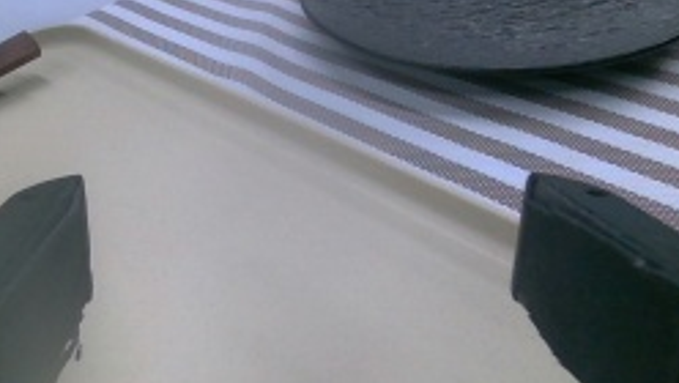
Estimate, in the real 3D scene, the distance from the spot at pixel (672, 340) to the spot at pixel (598, 127). In m, please. Tell me briefly.
Answer: It comes to 0.207 m.
Straight-line distance, the spot at pixel (447, 190) to the spot at pixel (343, 149) in m? Tell me briefly.
Answer: Just about 0.046 m.
Please estimate how far the spot at pixel (370, 28) lies from the spot at pixel (568, 337). In m, please. Tell me briefly.
Answer: It comes to 0.247 m.
